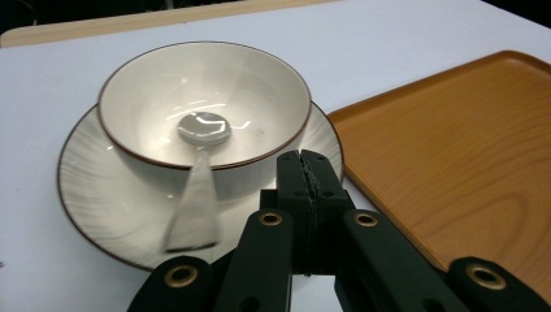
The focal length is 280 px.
> The white saucer @ [98, 215] — depth?
about 6 inches
> With the spot at pixel [147, 151] as zero, what's the depth of the brown-rimmed white bowl @ [260, 91]?
about 1 inch
> ok so the metal spoon @ [198, 172] and the spot at pixel [248, 273], which one is further away from the camera in this shot
the metal spoon @ [198, 172]
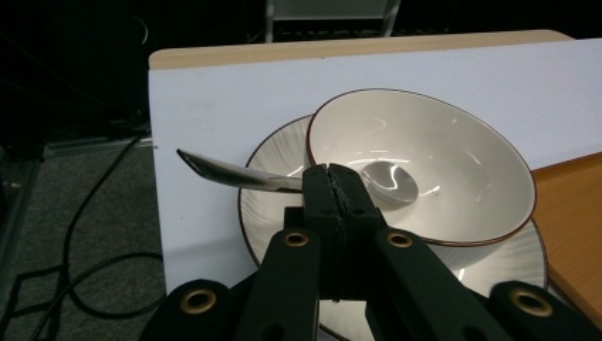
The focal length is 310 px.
> The spot at pixel [470, 125] — depth?
about 7 inches
> With the spot at pixel [317, 236] as zero, what's the depth of the spot at pixel [232, 135]?
about 8 inches
> ok so the spot at pixel [132, 53] and the spot at pixel [148, 29], which one is further away from the camera in this shot
the spot at pixel [148, 29]
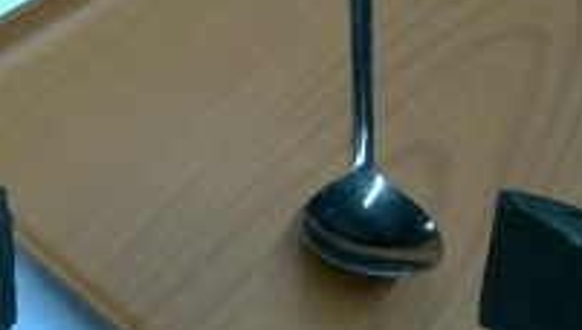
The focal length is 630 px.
> The spoon @ [366, 186] — depth?
about 7 inches
> ok so the spot at pixel [418, 7] and the spot at pixel [273, 154], which one is further away from the camera in this shot
the spot at pixel [418, 7]
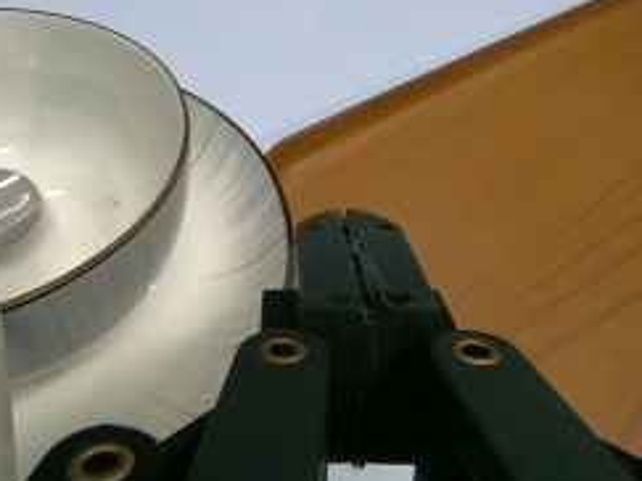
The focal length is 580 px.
> The spot at pixel [622, 101] — depth?
about 12 inches
> ok so the spot at pixel [270, 144] and the spot at pixel [231, 292], which one is further away from the camera in this shot
the spot at pixel [270, 144]
